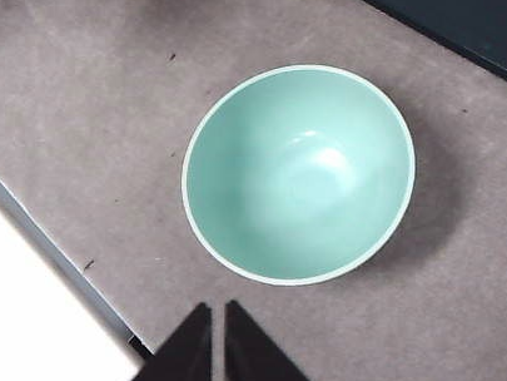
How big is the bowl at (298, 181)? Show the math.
True size ≈ 12.5 cm
Edge pixels: (215, 258), (381, 92)
Apparent size = sqrt((381 - 215)^2 + (258 - 92)^2) = 235 px
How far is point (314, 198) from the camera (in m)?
0.338
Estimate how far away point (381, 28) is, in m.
0.361
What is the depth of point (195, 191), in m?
0.325
